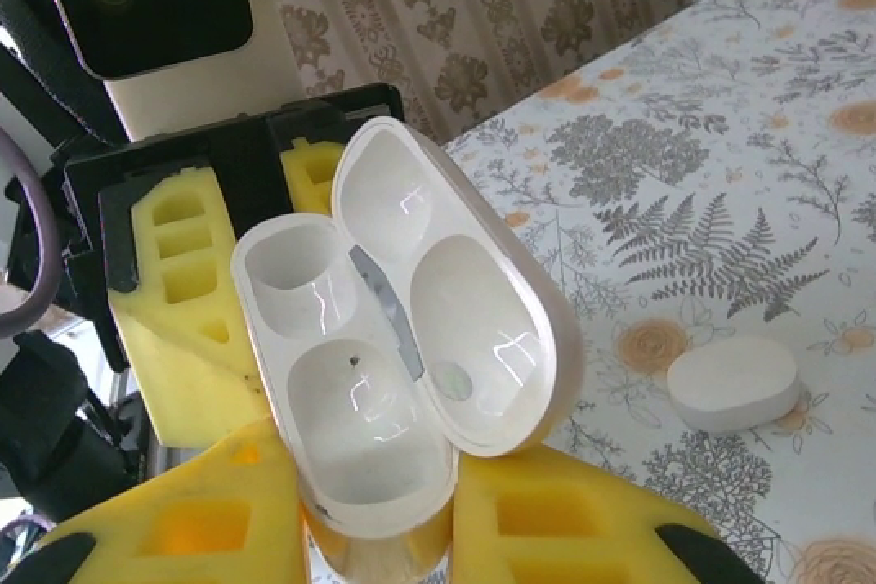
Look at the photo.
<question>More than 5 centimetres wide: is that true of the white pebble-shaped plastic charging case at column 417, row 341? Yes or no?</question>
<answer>no</answer>
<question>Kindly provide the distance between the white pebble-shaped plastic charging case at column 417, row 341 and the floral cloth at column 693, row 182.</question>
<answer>45.2 centimetres</answer>
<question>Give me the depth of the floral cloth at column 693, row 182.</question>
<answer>46.7 centimetres</answer>
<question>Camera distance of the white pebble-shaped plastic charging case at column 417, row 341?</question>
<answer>8.2 centimetres</answer>
